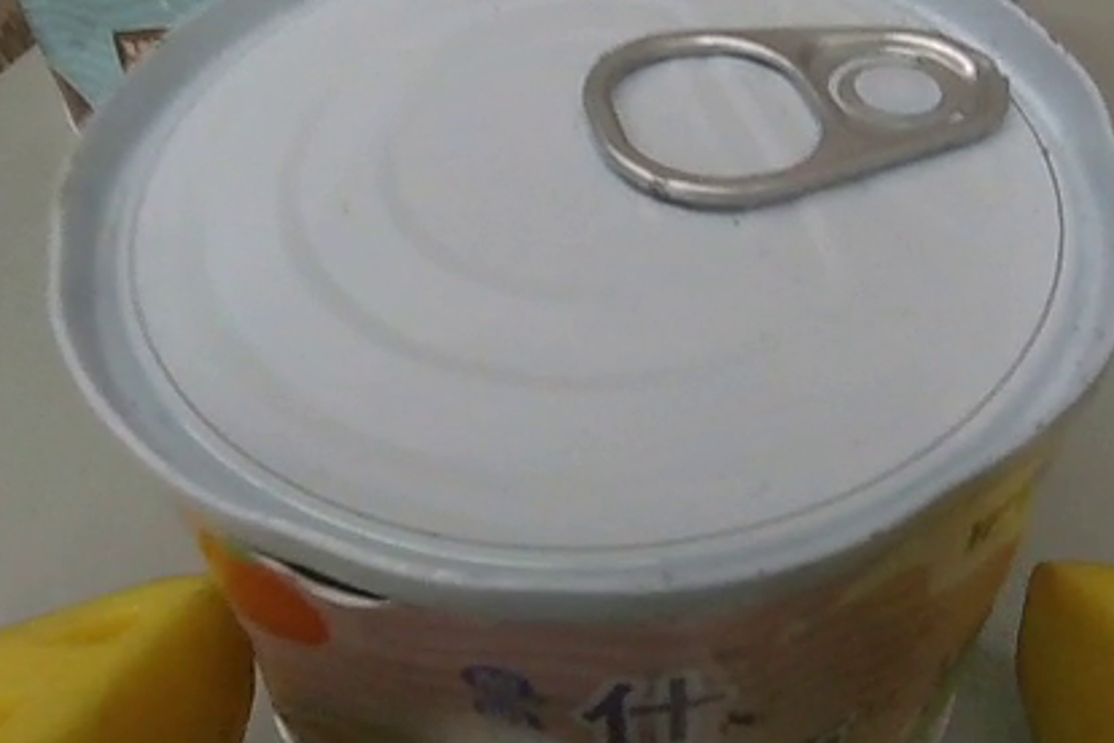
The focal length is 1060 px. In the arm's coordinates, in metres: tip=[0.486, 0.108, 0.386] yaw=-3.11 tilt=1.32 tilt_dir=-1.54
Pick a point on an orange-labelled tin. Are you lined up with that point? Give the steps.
Orange-labelled tin: at (593, 275)
Going straight down, the gripper lands at: (637, 620)
Gap right in the image: about -0.003 m
Gap up in the image: about -0.001 m
Image right, in the arm's axes = (cos(yaw), sin(yaw)) = (cos(-3.11), sin(-3.11)) = (-1.000, -0.032)
Image up, in the arm's axes = (-sin(yaw), cos(yaw)) = (0.032, -1.000)
Move = gap right * image right + gap up * image up = -0.003 * (-1.000, -0.032) + (-0.001) * (0.032, -1.000) = (0.003, 0.001) m
New position = tip + move = (0.486, 0.108) + (0.003, 0.001) = (0.489, 0.109) m
Distance to move = sqrt(0.003^2 + 0.001^2) = 0.003 m
Lined up (within 0.02 m)? 0.003 < 0.02, so yes
